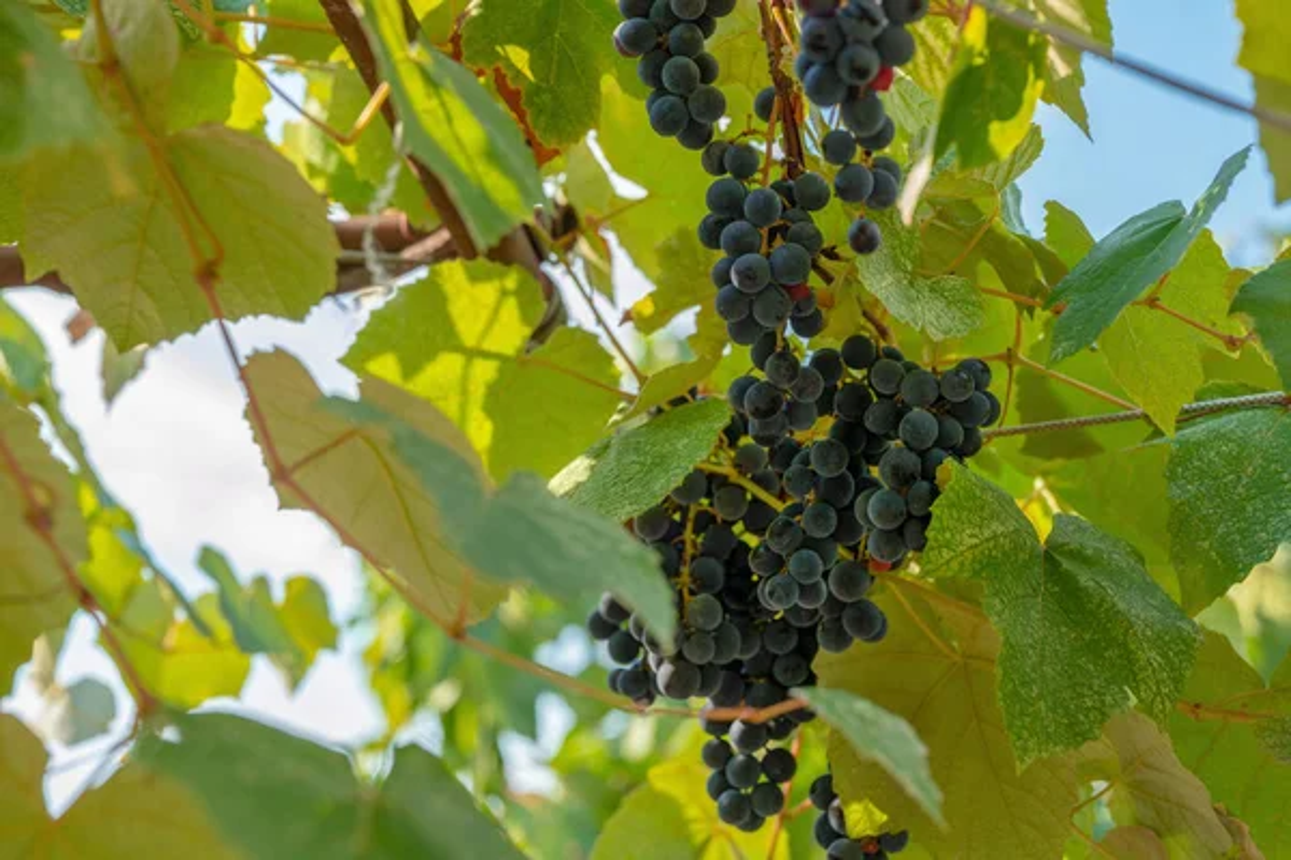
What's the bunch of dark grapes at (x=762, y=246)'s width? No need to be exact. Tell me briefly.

Width-wise, the bunch of dark grapes at (x=762, y=246) comes in at 0.05 m.

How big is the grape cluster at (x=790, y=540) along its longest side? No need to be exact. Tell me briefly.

Lengthwise, the grape cluster at (x=790, y=540) comes in at around 0.20 m.

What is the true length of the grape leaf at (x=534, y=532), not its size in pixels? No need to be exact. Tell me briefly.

At its longest, the grape leaf at (x=534, y=532) measures roughly 0.12 m.

